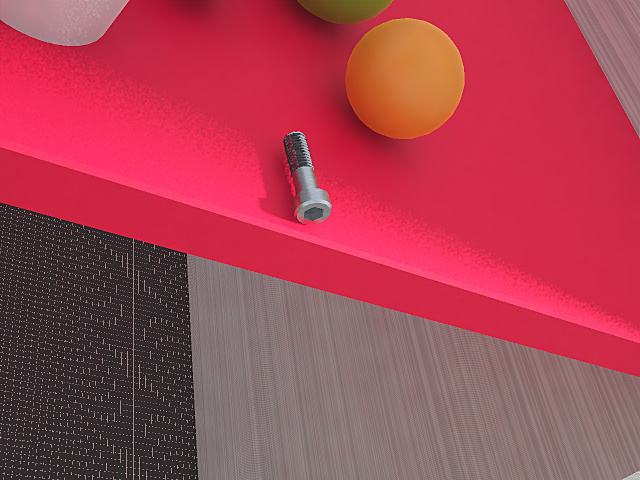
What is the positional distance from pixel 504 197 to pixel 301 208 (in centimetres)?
16.3

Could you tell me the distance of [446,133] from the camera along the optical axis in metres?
0.450

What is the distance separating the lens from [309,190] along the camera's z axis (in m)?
0.322

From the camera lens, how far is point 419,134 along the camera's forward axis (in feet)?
1.278

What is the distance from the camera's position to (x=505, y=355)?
688mm

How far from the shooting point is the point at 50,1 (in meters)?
0.292

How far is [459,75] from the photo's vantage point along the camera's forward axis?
379 mm

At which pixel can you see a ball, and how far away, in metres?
(404,78), 0.367 metres

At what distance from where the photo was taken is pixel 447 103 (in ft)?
1.241

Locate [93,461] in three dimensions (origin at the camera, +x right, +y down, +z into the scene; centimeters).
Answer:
(-28.1, 27.5, 102.2)

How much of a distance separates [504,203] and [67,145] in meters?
0.244

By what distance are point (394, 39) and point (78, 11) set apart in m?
0.141

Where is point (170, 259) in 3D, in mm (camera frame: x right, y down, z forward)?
(-236, 31, 1299)

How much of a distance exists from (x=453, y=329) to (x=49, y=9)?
0.531 m

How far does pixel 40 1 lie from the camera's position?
0.292 metres

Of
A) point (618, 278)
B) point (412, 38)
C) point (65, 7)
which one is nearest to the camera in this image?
point (65, 7)

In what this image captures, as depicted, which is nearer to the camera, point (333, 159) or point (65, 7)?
point (65, 7)

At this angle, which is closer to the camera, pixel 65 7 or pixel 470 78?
pixel 65 7
